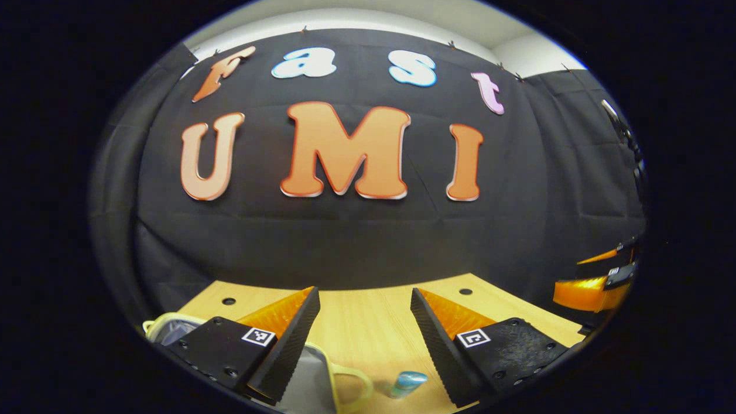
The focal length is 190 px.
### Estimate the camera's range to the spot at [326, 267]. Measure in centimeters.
61.6 centimeters

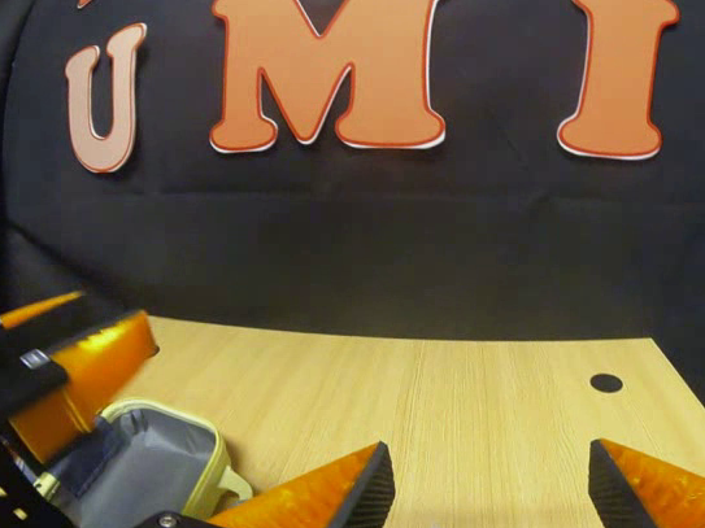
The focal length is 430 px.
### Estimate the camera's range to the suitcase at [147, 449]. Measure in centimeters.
46.2 centimeters

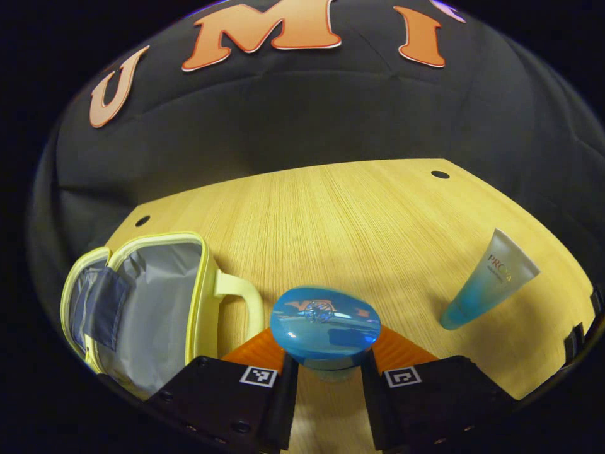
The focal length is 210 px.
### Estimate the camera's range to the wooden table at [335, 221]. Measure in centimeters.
34.7 centimeters

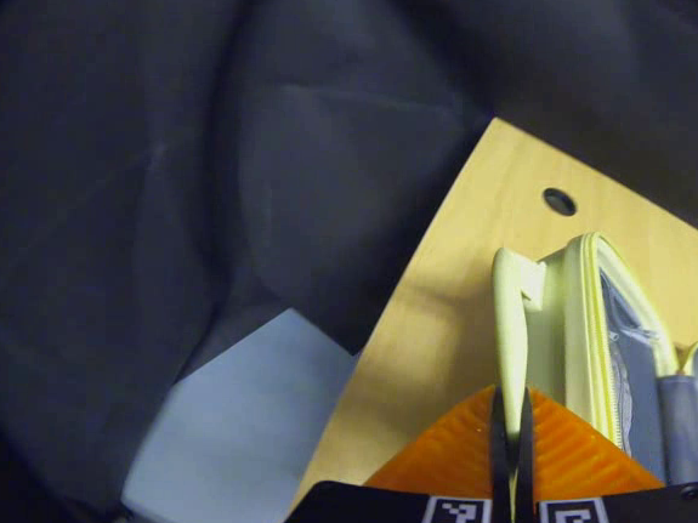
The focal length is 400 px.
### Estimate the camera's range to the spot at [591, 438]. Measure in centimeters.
8.3 centimeters

